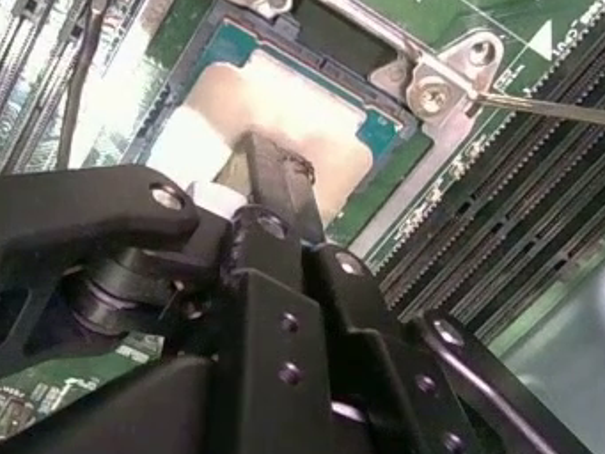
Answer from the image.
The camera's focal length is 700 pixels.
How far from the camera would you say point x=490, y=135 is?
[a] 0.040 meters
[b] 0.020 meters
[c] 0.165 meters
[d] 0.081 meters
c

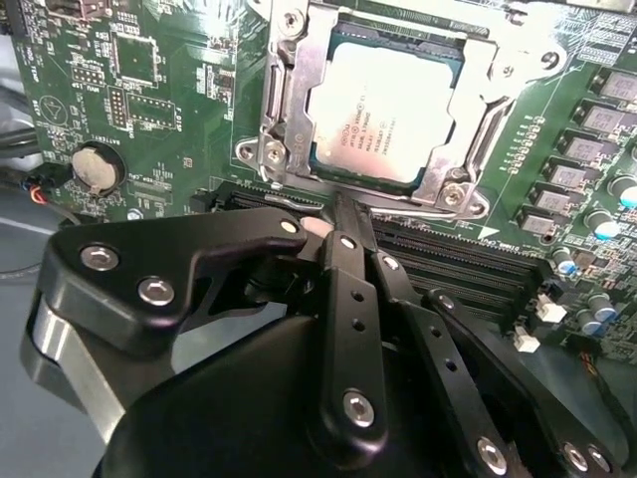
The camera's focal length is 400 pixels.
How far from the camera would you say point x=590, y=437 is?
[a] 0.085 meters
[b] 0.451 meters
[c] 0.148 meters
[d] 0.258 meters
a

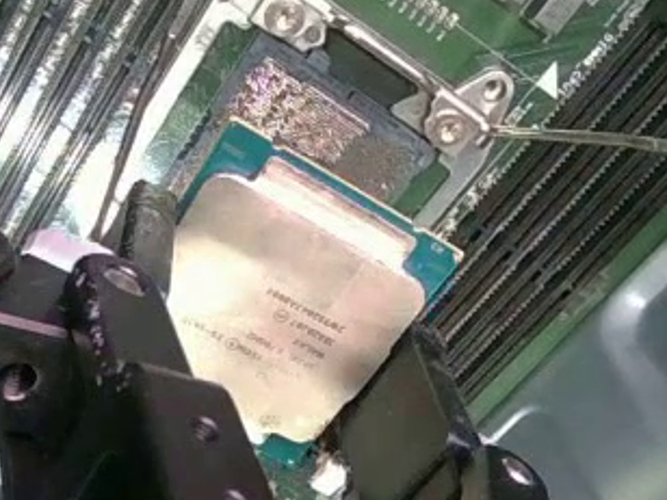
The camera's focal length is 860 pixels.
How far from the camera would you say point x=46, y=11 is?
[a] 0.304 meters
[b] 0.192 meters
b

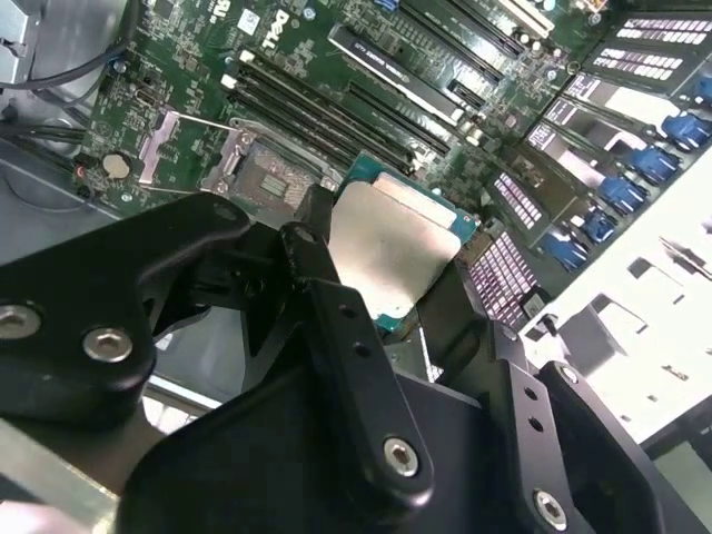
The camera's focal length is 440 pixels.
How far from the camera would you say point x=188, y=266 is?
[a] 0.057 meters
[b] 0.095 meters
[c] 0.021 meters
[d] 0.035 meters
b

